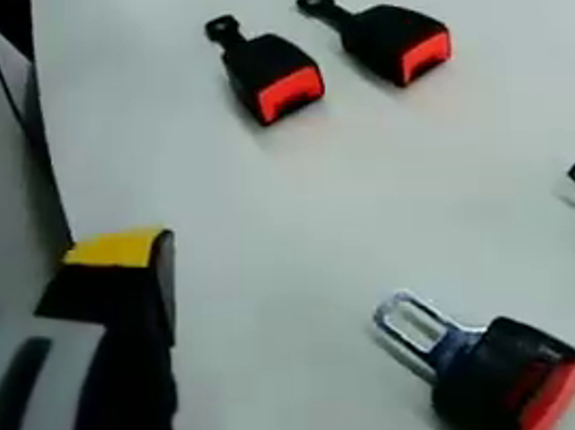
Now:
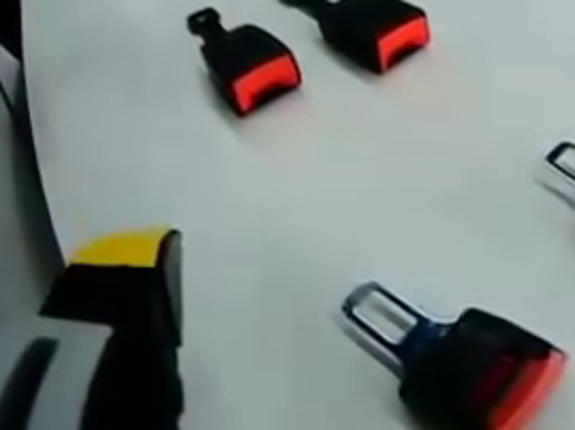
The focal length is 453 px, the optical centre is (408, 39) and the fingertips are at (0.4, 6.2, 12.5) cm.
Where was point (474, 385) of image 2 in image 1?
[505, 390]
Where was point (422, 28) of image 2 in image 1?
[444, 43]
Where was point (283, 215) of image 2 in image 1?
[309, 225]
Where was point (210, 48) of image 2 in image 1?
[231, 56]
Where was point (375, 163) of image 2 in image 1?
[399, 175]
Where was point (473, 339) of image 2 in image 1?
[503, 346]
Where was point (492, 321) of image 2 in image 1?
[520, 329]
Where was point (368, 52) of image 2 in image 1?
[391, 65]
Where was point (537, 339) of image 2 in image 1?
[564, 345]
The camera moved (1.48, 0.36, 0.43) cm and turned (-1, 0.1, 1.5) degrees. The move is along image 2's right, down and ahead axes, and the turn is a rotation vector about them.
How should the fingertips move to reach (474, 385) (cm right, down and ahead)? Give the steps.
In image 1: (505, 390)
Lens distortion: too large to triangulate
Depth by eye ≈ 12.0 cm
Right of the camera ≈ 2.2 cm
Down from the camera ≈ 11.8 cm
Offset = (right, down, depth) - fingertips = (2.2, 11.8, 12.0) - (0.4, 6.2, 12.5) = (1.8, 5.6, -0.5) cm
If I closed now, would that point be between the fingertips? no
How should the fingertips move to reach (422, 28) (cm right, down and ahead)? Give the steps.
In image 1: (444, 43)
Lens distortion: small
Corrected for the turn = (444, 43) rotated by (1, -0.1, -1.5) degrees = (443, 34)
Disparity in x = 443 - 422 = 21 px
Pixels from centre = 443 - 408 = 35 px
Depth = (focal length · move right - pixels from centre · move ahead) / disparity = (453 · 1.48 - 35 · 0.43) / 21 = (670.44 - 15.05) / 21 = 655.39 / 21 = 31.2 cm
Right of the camera = (x - centre x) · depth / focal length = (422 - 408) · 31.2 / 453 = 1.0 cm
Down from the camera = (y - centre y) · depth / focal length = (28 - 39) · 31.2 / 453 = -0.8 cm
Offset = (right, down, depth) - fingertips = (1.0, -0.8, 31.2) - (0.4, 6.2, 12.5) = (0.6, -7.0, 18.7) cm
If I closed now, would that point be between the fingertips? no
